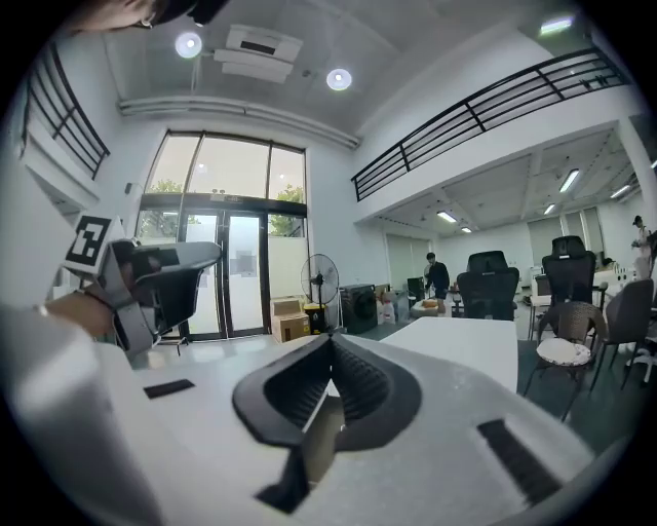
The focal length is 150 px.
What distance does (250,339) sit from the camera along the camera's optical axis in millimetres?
2474

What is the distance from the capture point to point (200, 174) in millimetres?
2525

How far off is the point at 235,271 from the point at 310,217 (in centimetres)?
195.6

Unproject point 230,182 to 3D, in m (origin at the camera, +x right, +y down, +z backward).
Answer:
(-2.137, -1.679, -2.859)

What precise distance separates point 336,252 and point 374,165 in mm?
2406

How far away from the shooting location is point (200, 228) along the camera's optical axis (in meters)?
2.469

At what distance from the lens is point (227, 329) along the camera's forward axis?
246.1 cm

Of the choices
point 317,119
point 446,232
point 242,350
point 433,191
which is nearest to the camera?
point 242,350

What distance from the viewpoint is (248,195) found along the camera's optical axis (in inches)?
119.71

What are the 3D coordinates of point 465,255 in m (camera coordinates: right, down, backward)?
(5.684, -0.136, -5.101)

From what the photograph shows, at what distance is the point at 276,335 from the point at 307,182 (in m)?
3.423

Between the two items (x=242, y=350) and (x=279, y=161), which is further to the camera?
(x=279, y=161)

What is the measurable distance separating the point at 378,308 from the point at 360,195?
2889 mm

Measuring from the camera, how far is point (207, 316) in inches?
92.05

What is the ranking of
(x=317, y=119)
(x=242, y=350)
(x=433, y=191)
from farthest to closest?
(x=317, y=119) > (x=433, y=191) > (x=242, y=350)

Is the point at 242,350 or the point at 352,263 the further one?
the point at 352,263

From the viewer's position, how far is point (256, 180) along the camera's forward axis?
315.9 cm

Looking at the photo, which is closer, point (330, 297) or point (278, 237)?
point (330, 297)

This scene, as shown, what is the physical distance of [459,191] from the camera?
2536 mm

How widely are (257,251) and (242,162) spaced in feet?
7.228

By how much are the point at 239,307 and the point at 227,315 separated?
28.5 centimetres

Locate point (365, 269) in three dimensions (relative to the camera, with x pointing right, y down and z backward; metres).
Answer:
(0.984, 0.284, -3.873)

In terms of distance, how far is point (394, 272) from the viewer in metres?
4.598
